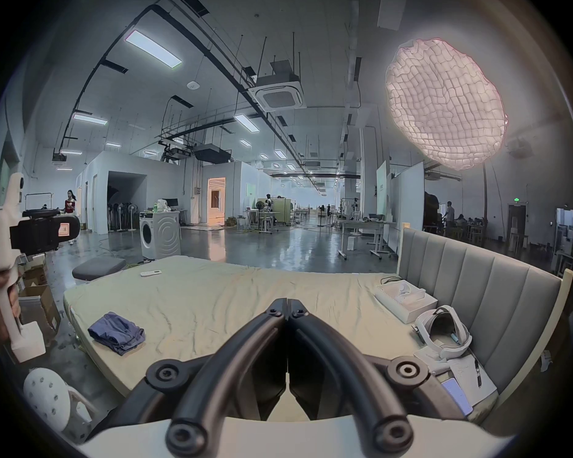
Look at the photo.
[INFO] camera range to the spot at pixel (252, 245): 4.45 metres.
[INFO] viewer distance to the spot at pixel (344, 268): 2.83 metres.
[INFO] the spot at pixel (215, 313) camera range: 0.66 metres.
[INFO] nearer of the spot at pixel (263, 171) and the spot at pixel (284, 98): The spot at pixel (284, 98).
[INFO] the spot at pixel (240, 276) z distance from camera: 1.11 metres.
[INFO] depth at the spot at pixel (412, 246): 0.91 metres.
